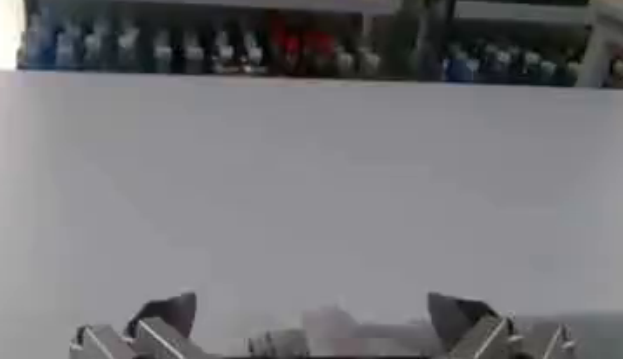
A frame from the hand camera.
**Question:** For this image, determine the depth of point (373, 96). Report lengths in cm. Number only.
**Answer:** 57.0

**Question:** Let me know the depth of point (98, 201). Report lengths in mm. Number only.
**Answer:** 357

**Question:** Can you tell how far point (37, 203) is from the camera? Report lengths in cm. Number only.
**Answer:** 34.6

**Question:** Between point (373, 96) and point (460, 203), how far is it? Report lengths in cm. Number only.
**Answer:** 19.1

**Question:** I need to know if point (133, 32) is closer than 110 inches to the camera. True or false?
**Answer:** true

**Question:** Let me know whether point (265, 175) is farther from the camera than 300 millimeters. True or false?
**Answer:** true

